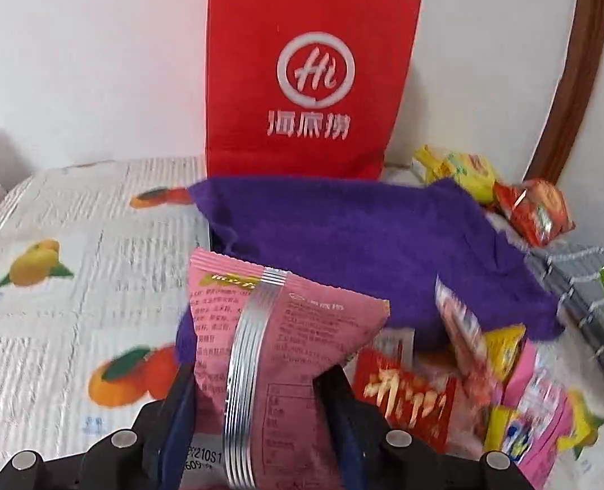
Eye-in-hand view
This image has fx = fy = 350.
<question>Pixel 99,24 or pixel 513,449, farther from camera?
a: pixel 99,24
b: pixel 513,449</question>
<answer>a</answer>
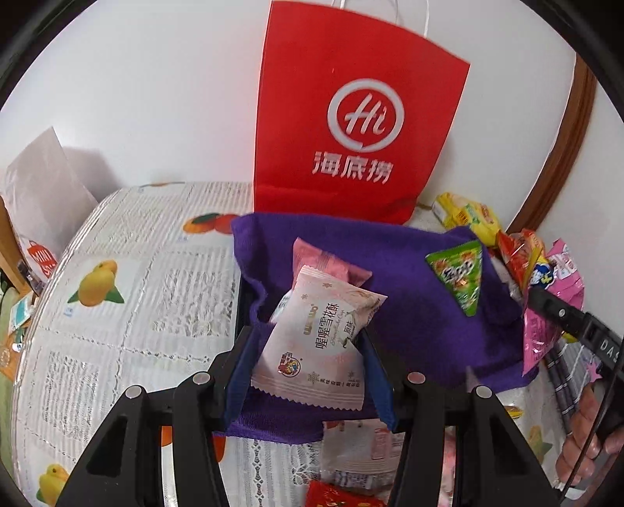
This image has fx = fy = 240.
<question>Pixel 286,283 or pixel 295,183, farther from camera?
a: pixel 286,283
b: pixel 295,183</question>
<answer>b</answer>
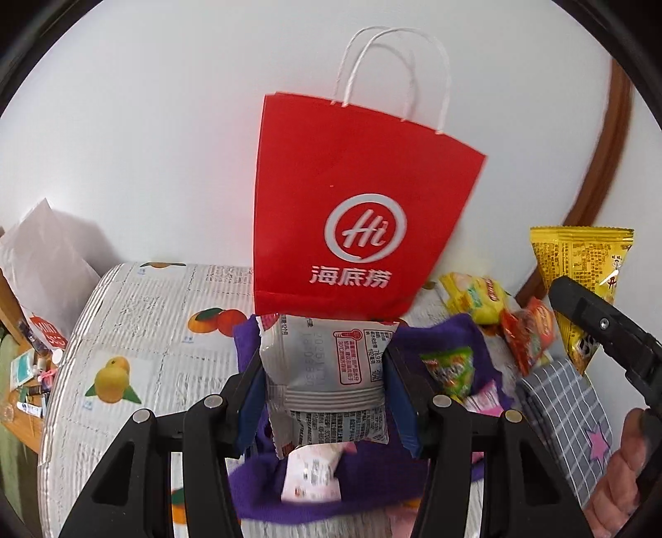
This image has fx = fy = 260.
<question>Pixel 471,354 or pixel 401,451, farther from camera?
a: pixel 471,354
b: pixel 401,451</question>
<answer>a</answer>
